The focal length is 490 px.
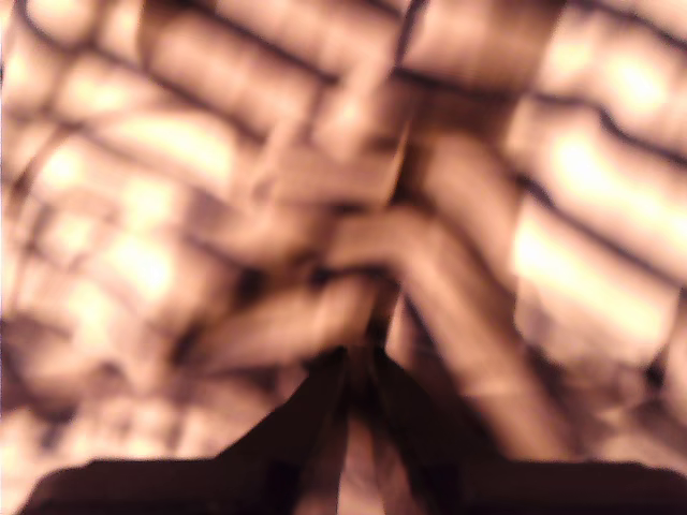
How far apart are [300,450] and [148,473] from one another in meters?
0.030

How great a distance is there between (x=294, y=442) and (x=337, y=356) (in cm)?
4.0

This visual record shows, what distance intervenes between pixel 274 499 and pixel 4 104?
131mm

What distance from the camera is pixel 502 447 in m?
0.125

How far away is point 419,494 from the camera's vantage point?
0.075 metres

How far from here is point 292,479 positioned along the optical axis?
0.219 feet

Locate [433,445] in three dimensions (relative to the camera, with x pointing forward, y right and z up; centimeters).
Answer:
(8.2, 1.4, -3.2)

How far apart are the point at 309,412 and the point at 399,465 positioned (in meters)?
0.019

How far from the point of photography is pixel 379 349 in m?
0.126

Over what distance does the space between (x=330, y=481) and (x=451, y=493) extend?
4.5 cm

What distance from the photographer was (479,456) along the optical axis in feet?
0.259

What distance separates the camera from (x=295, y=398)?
0.324 ft

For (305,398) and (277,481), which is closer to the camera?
(277,481)

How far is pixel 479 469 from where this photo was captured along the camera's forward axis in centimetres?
5.6

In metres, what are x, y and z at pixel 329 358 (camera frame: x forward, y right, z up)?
(0.129, -0.006, -0.027)

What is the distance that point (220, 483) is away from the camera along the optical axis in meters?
0.054

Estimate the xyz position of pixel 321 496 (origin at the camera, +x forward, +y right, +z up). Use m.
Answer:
(0.090, -0.005, -0.044)

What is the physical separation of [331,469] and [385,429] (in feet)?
0.045

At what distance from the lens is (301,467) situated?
0.241ft
